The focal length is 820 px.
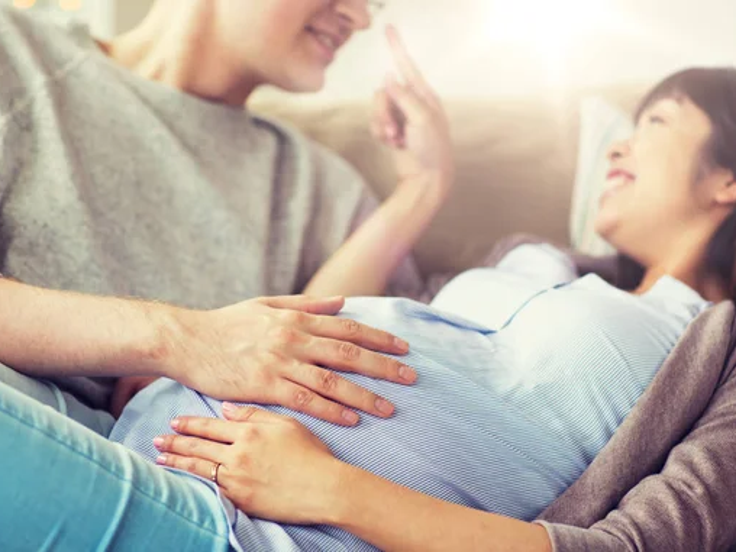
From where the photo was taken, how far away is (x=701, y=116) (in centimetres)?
114

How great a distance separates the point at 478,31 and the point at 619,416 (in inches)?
29.2

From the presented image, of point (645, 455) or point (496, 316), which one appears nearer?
point (645, 455)

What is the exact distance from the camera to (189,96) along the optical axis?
4.18ft

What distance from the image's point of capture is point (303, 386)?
837 millimetres

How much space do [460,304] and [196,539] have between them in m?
0.53

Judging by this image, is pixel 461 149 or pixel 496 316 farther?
pixel 461 149

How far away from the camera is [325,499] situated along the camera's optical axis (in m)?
0.72

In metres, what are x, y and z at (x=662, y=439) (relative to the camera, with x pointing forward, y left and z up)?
(0.86, -0.31, -0.17)

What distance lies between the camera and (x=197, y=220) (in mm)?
1210

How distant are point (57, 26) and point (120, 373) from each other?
598mm

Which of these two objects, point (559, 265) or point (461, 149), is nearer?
point (559, 265)

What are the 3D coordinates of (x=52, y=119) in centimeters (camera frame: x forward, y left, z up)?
(109, 42, 21)

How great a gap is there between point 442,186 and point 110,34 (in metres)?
0.71

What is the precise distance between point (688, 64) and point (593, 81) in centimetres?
15

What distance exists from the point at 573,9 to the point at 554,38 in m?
0.05

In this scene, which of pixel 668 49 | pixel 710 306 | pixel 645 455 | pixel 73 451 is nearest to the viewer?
pixel 73 451

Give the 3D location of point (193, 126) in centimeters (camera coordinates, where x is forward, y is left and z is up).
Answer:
(127, 27, 23)

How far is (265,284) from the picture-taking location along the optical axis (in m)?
1.24

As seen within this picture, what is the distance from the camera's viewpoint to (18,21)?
45.1 inches

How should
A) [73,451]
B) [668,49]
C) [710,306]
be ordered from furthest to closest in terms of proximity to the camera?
[668,49]
[710,306]
[73,451]

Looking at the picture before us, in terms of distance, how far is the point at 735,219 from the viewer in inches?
44.4

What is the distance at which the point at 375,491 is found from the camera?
0.73 meters
